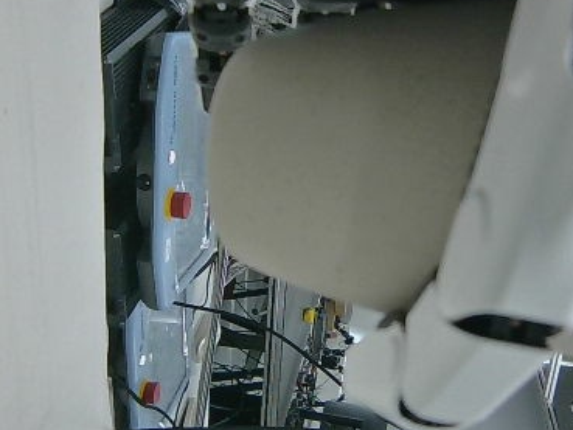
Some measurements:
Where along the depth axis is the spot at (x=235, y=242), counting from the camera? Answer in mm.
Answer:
Approx. 123 mm
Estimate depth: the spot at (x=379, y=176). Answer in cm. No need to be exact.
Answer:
Approx. 10 cm
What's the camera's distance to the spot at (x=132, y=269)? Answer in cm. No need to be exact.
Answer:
Approx. 77 cm
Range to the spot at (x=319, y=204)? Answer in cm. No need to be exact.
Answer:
Approx. 11 cm
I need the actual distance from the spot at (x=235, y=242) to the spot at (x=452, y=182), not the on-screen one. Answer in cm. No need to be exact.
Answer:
Approx. 4 cm
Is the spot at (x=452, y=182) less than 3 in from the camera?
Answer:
No
